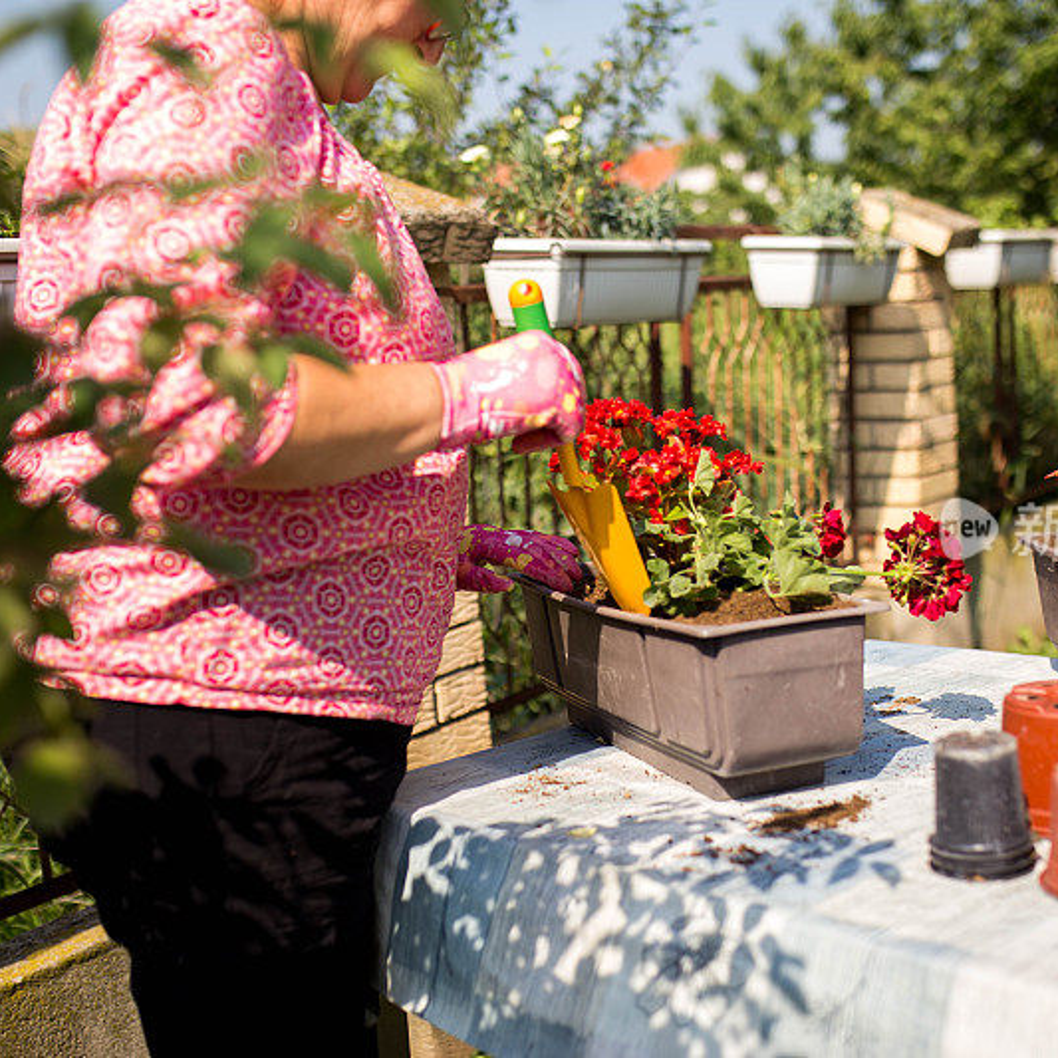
In camera coordinates, the white wall-mounted planter box at (600, 278) has a depth of 3.60 meters.
The scene depth at the yellow garden trowel is 2.08 meters.
The longest visible dimension of the yellow garden trowel is 0.37 meters.
The distance from the camera to the brown plastic planter box at (709, 689) is 1.94 meters.
